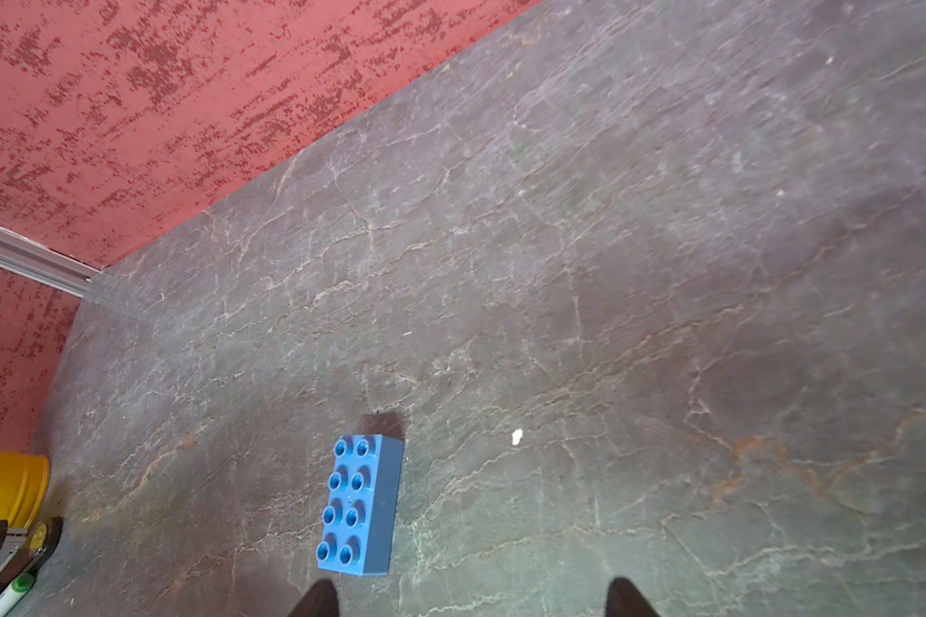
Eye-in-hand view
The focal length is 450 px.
In reality, the blue brick at x=352, y=551 is 37 mm wide.
The distance between the lens and the blue brick at x=352, y=551 is 218 mm.
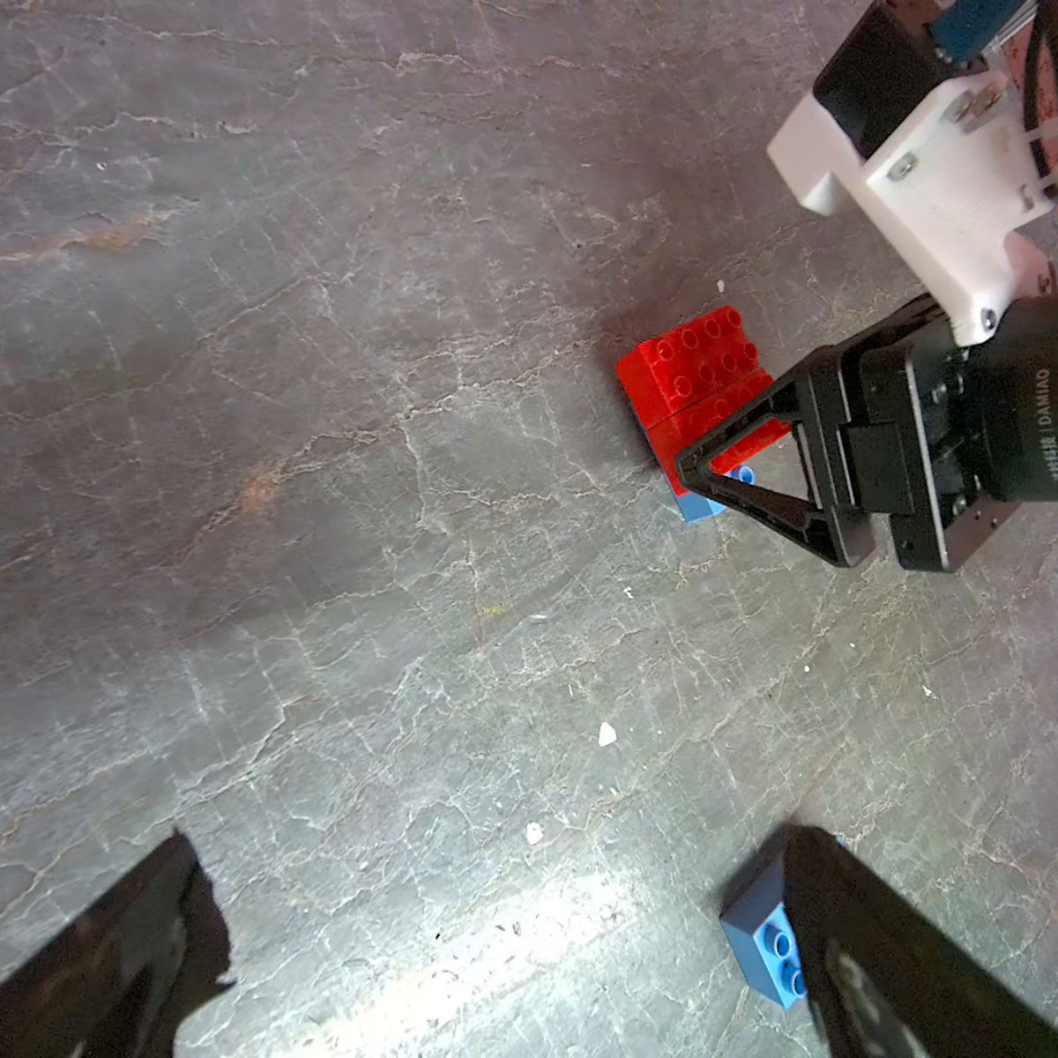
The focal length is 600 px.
In reality, the red lego brick at x=697, y=358 is 32 mm wide.
The distance between the lens and the blue lego brick at x=756, y=923 is 247 mm.
